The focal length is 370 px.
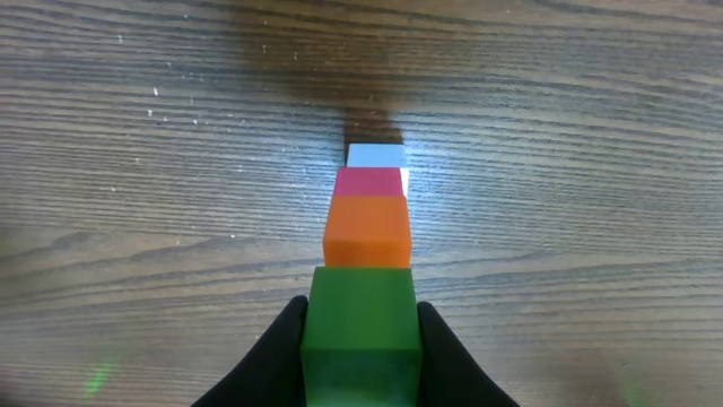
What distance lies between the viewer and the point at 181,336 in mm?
249

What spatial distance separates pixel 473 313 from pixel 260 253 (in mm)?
135

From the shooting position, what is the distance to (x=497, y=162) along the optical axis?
0.581 feet

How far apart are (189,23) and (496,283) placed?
20.3 centimetres

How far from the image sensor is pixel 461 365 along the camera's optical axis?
0.07 metres

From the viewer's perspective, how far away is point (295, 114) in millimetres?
167

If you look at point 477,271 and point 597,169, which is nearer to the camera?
point 597,169

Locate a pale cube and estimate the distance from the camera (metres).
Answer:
[376,155], 0.166 metres

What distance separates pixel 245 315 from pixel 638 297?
0.24 m

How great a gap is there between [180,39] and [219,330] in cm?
17.9

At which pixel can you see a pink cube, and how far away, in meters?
[371, 180], 0.136 meters

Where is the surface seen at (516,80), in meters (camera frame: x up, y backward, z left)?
(0.054, -0.157, -0.067)

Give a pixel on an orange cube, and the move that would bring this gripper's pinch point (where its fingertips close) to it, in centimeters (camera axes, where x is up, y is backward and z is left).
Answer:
(367, 231), offset (2.3, -1.2, -0.2)

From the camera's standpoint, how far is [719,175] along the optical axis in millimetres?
178

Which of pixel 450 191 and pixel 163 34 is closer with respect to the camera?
pixel 163 34

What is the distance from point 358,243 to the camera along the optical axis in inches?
4.27

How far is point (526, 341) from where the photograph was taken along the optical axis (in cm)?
24.3

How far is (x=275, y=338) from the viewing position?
78 mm

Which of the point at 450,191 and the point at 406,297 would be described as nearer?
the point at 406,297

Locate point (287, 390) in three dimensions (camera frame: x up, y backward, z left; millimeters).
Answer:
(-38, -76, 15)
